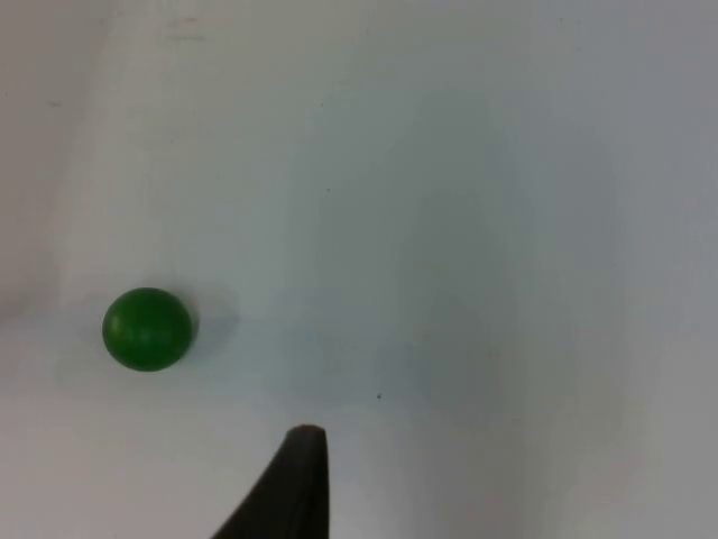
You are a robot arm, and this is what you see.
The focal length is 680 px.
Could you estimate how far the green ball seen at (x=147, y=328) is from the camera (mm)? 347 mm
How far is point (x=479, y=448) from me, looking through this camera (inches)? 14.2 in
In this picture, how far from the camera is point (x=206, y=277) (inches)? 15.4 in
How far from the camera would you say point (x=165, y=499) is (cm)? 35.9 cm
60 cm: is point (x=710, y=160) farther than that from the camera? Nope
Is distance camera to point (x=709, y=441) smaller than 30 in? Yep
